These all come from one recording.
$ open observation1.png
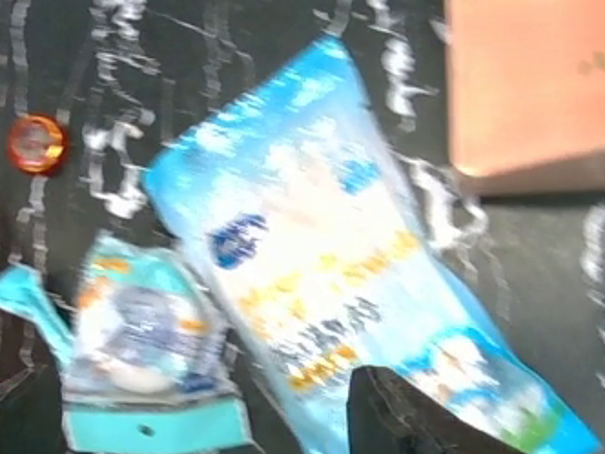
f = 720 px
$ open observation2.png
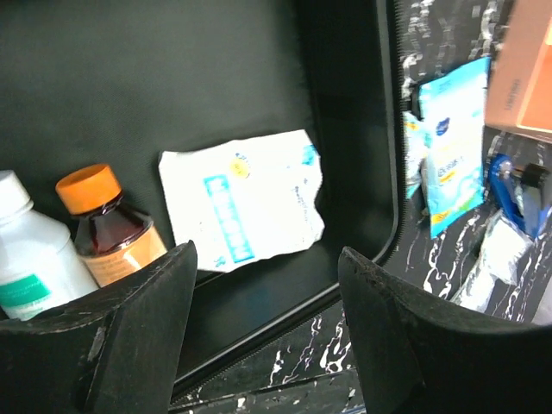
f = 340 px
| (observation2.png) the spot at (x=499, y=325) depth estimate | 6 cm |
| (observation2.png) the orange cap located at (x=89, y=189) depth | 17 cm |
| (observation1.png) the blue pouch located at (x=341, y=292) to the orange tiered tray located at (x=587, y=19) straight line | 13 cm |
